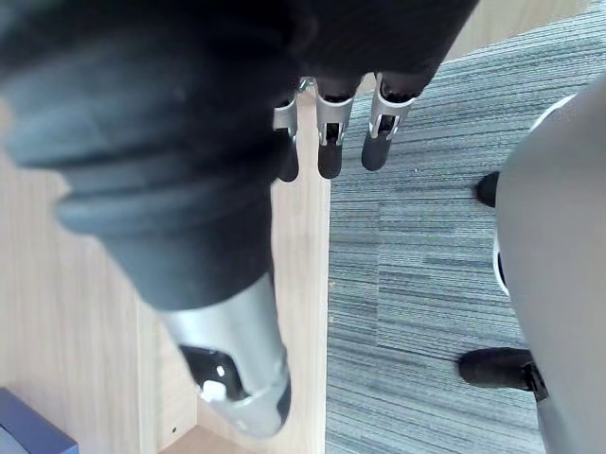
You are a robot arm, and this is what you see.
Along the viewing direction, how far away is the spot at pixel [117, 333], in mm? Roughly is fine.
It's roughly 296mm from the lens.
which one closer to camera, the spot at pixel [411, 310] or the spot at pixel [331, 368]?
It looks like the spot at pixel [411, 310] is nearer.
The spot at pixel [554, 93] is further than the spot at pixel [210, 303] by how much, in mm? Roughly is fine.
Looks like 424mm.
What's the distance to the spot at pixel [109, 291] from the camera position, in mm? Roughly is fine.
I'd say 300mm.
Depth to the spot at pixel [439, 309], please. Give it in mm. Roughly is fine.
584mm, roughly.
